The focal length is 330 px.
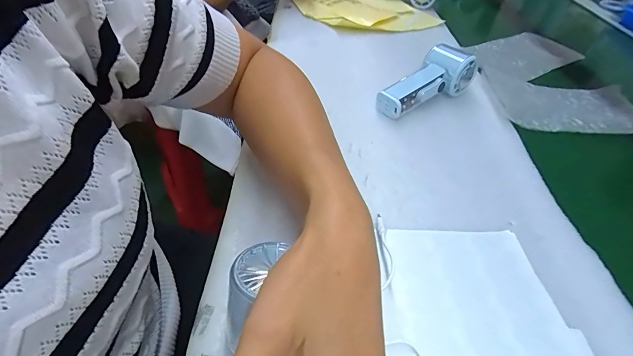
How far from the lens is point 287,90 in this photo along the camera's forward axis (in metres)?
0.29

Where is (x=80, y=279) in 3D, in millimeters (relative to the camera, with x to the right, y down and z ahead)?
(-126, 54, 178)

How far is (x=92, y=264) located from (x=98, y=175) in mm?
50

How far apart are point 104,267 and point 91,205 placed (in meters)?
0.04

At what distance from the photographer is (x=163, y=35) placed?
232mm

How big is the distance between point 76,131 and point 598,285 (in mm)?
394

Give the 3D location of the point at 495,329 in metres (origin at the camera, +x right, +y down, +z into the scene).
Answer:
(0.132, 0.112, 0.246)

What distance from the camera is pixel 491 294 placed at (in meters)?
0.27

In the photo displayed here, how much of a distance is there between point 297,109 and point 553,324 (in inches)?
9.96

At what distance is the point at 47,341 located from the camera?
6.54 inches

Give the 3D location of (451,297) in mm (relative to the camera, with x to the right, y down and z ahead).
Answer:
(109, 96, 270)

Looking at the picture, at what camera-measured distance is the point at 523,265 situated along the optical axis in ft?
0.95

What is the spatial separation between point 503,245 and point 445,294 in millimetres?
81

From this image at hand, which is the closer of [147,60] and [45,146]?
[45,146]

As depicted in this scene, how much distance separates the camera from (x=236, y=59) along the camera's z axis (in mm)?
288

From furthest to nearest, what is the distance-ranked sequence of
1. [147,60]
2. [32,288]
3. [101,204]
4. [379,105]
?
1. [379,105]
2. [147,60]
3. [101,204]
4. [32,288]

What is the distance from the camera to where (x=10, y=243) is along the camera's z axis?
161 millimetres

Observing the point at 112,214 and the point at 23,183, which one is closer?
the point at 23,183

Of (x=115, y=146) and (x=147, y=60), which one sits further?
(x=147, y=60)

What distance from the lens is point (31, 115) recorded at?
163 mm

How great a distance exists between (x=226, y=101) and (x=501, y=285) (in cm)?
29.0

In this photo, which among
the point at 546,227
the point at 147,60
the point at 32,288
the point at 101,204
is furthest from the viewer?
the point at 546,227

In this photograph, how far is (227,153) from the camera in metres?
0.71
